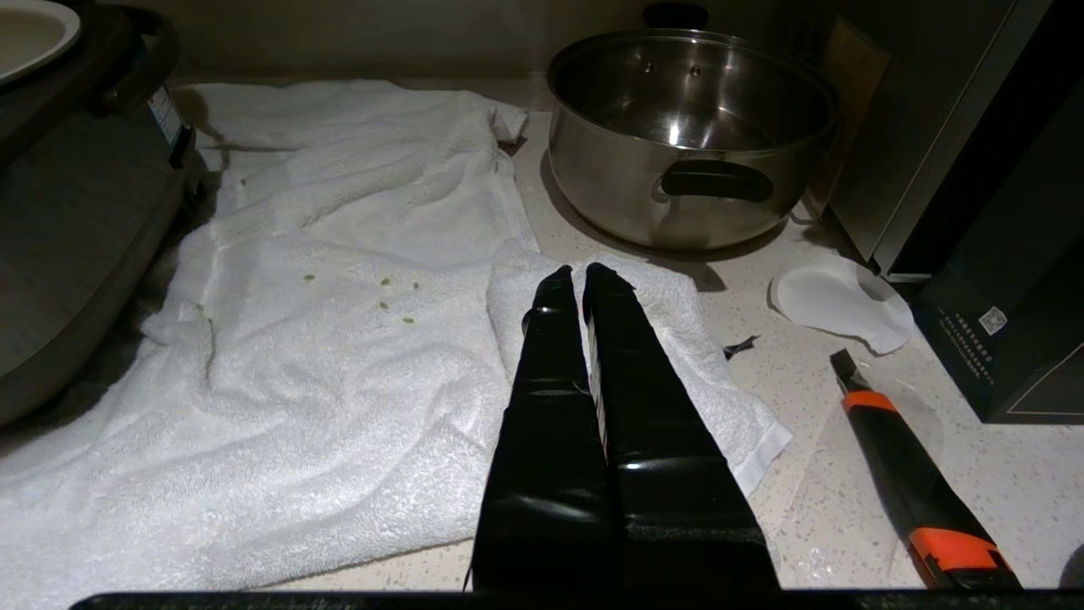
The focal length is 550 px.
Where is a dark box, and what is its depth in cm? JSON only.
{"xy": [1008, 279], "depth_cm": 35.8}
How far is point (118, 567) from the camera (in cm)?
27.6
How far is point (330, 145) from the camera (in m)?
0.55
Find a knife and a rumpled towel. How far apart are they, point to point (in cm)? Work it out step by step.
Knife: pixel (915, 474), depth: about 31.8 cm
Rumpled towel: pixel (339, 279), depth: about 43.2 cm
Gap in the image plane: about 39.6 cm
Depth gap = 43.2 - 31.8 = 11.4 cm
Total distance = sqrt(gap in the image plane^2 + depth gap^2) = sqrt(39.6^2 + 11.4^2) = 41.2 cm
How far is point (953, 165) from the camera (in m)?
0.35
